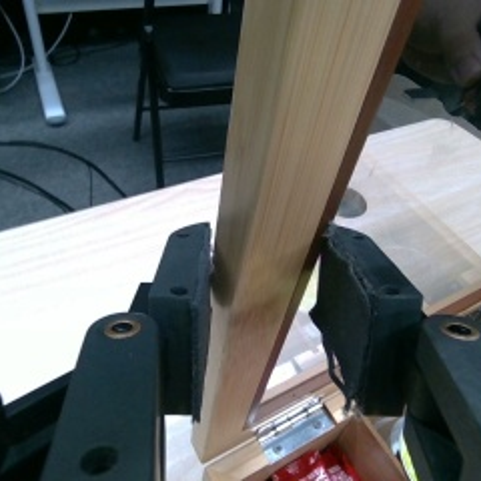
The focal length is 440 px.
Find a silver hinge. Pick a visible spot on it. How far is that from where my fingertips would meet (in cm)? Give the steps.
Where the fingertips would meet: at (267, 269), depth ≈ 11.4 cm
Silver hinge: at (305, 421), depth ≈ 20.9 cm
Forward = object depth - fingertip depth = 20.9 - 11.4 = 9.5 cm
Right of the fingertips ≈ 2.6 cm
Down from the fingertips ≈ 8.0 cm
Distance = √(forward² + right² + down²) = √(9.5² + 2.6² + 8.0²) = 12.7 cm
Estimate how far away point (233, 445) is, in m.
0.195
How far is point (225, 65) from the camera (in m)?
1.094
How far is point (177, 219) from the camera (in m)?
0.401
